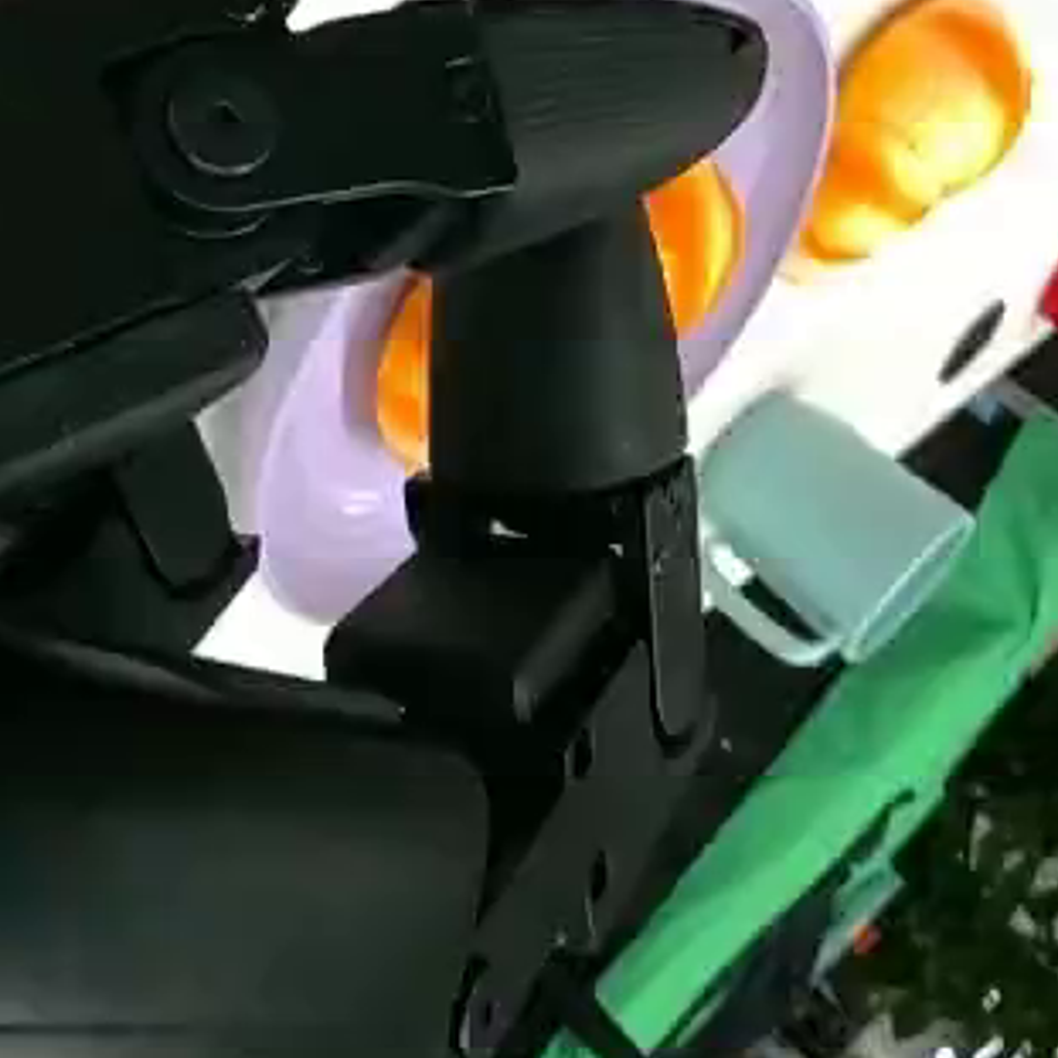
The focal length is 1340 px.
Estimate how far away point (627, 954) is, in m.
0.814
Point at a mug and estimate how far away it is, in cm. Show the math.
Pixel: (835, 522)
Edges: (739, 625), (875, 451)
Span in the image = √((875 - 739)² + (625 - 451)²) = 221 px
Actual span ≈ 9.1 cm
Distance from the camera = focal length × actual span / span in the image = 1340 × 9.1 / 221 = 55.2 cm
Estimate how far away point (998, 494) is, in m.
1.154
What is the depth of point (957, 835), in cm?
374.5
